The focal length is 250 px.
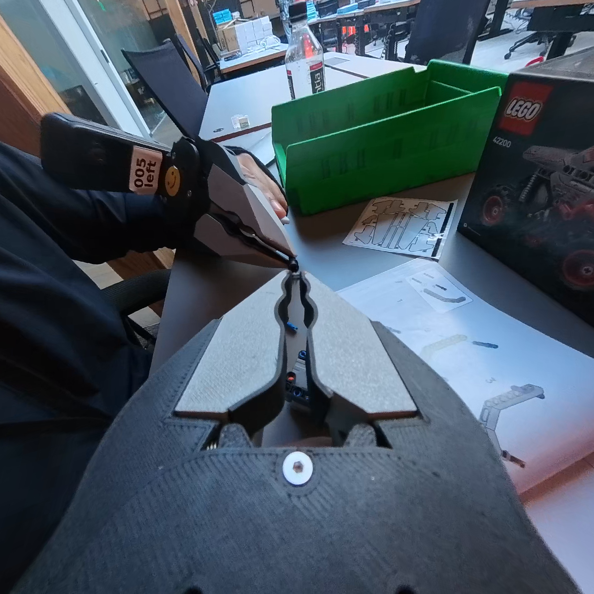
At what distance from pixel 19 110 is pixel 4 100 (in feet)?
0.089

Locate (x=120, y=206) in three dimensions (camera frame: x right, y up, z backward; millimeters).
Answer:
(-251, 129, -355)

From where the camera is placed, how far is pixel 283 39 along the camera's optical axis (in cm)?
464.5

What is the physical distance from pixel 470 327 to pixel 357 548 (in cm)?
21.4

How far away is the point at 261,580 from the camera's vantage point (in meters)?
0.037

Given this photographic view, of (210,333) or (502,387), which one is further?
(502,387)

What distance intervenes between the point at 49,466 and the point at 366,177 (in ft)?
1.459

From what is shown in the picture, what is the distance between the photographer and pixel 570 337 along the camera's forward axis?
0.191m

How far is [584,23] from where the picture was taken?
126.4 centimetres

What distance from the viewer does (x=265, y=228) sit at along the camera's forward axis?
0.173m

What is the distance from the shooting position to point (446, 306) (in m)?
0.228

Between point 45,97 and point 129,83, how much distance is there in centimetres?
498.7

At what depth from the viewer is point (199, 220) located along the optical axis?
0.214m

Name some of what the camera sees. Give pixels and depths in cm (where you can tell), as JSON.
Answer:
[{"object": "loose blue pin", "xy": [291, 326]}, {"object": "sticker sheet", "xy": [401, 231], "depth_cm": 30.9}, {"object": "green bin", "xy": [379, 154], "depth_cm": 31.4}, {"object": "open instruction booklet", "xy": [450, 337], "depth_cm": 20.3}]

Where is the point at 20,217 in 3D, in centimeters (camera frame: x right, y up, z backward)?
(-29.4, 8.5, -26.5)

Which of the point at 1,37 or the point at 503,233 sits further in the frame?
the point at 1,37

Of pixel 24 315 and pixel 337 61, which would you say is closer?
pixel 24 315

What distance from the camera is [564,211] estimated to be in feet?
0.599
